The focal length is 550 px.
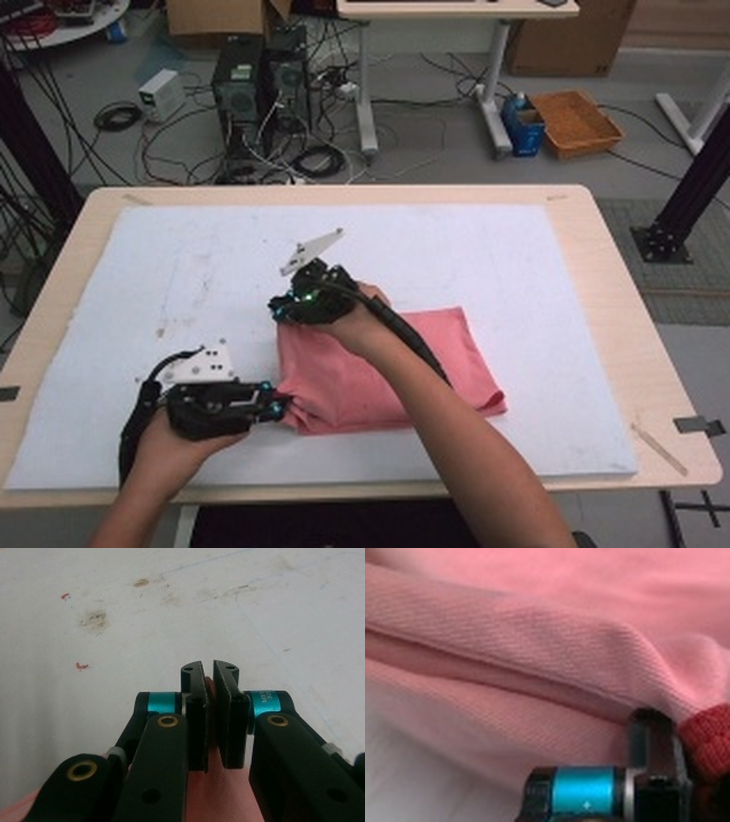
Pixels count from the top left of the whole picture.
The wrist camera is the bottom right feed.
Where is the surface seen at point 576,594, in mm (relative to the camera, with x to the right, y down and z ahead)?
(13, -37, 232)

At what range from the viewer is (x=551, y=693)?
123mm

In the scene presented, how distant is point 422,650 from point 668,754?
67 mm

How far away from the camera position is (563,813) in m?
0.084

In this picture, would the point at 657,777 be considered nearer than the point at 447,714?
Yes

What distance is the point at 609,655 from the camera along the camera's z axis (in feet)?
0.369

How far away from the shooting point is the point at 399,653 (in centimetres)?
13.4

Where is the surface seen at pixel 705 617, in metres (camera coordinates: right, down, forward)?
(0.066, -0.028, 0.224)

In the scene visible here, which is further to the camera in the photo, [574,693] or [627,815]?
[574,693]

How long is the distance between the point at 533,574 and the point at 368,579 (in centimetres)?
11.5

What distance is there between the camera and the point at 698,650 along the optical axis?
119 mm

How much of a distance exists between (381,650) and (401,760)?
0.056 metres

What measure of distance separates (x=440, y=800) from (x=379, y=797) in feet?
0.057

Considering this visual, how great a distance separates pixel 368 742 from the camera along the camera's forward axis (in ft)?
0.609

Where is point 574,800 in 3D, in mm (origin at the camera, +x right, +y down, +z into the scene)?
(4, 18, 84)

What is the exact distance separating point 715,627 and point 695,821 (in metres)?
0.139

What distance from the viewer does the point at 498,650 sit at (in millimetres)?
119

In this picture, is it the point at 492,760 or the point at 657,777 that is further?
the point at 492,760

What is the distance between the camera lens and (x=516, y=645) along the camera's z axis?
0.118 metres

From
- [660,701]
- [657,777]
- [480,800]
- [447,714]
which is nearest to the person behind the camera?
[657,777]

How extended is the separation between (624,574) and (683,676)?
0.453 ft

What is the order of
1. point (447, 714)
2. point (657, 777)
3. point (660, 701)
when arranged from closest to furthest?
point (657, 777), point (660, 701), point (447, 714)

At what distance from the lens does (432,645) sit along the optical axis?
0.128 meters
